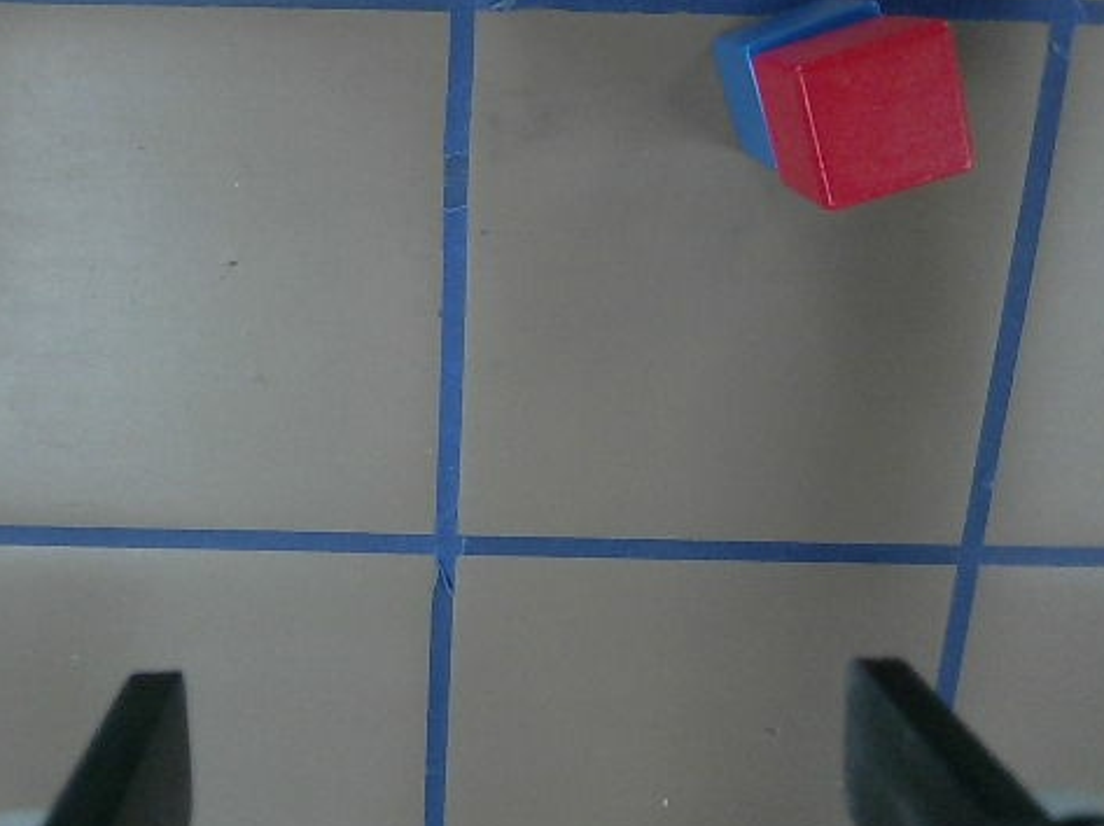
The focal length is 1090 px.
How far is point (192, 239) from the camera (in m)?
0.455
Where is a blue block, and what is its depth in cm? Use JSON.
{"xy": [822, 17], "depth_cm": 38.5}
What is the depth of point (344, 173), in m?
0.447
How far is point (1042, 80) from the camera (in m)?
0.435
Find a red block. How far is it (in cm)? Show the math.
Location: (862, 101)
Opposite edges: (844, 29), (891, 193)
Size in the image = √((891 - 844)² + (193 - 29)²) = 171 px
True size ≈ 5.6 cm
Distance from the camera = focal length · true size / size in the image = 1090 · 5.6 / 171 = 35.7 cm
